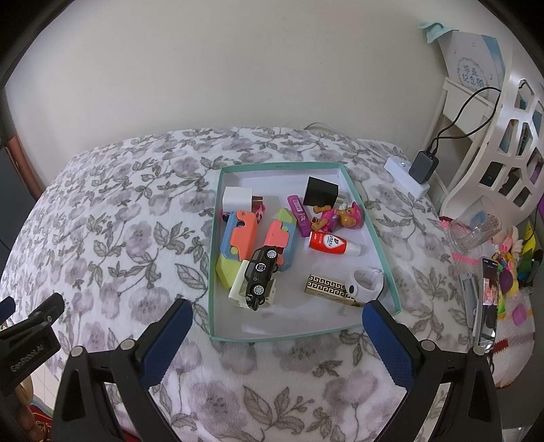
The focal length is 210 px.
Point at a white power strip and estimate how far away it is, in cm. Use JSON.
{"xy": [404, 173], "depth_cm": 38.5}
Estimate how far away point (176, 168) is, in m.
0.408
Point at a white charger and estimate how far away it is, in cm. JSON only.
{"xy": [236, 198], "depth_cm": 28.9}
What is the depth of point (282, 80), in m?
0.426
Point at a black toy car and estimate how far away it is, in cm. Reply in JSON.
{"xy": [260, 276], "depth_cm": 21.2}
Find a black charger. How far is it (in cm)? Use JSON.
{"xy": [320, 191], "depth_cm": 31.5}
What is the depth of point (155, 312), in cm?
23.7
